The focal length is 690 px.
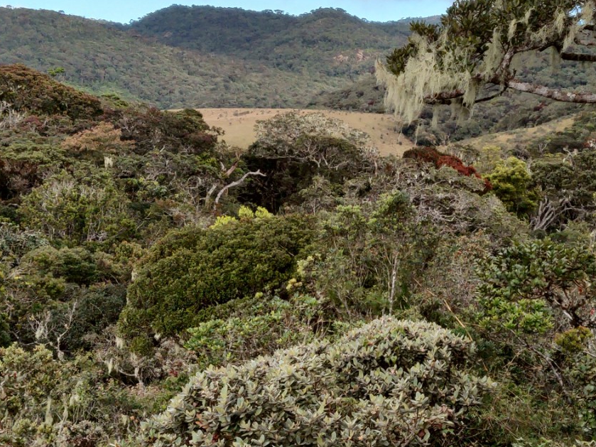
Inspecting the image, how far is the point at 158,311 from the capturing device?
11837 mm

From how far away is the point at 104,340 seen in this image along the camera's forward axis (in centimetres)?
1329

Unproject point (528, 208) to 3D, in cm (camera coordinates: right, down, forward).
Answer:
(758, -50, 2162)

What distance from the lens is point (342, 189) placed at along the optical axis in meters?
20.8

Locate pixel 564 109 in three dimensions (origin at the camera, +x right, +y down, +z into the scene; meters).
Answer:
(21.13, -9.07, 51.41)

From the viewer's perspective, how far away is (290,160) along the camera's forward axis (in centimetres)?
2671

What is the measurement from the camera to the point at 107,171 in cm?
2404

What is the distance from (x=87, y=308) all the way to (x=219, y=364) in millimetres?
8247

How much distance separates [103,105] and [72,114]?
7.74ft

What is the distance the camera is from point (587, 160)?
23444 mm

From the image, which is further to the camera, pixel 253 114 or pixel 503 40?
pixel 253 114

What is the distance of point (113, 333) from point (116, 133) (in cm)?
1710

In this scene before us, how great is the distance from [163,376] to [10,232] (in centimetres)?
1261

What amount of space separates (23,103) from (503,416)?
32.7 m

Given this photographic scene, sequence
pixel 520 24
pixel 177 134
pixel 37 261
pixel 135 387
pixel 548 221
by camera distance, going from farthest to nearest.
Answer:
pixel 177 134 → pixel 548 221 → pixel 37 261 → pixel 135 387 → pixel 520 24

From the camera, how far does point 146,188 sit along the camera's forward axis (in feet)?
79.5

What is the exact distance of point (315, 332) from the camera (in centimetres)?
768

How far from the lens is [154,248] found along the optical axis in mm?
13353

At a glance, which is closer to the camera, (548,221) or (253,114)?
(548,221)

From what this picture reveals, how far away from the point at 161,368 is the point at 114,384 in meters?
0.77

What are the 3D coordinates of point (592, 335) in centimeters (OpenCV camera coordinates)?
(267, 101, 593)

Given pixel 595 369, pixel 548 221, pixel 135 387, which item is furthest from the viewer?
pixel 548 221
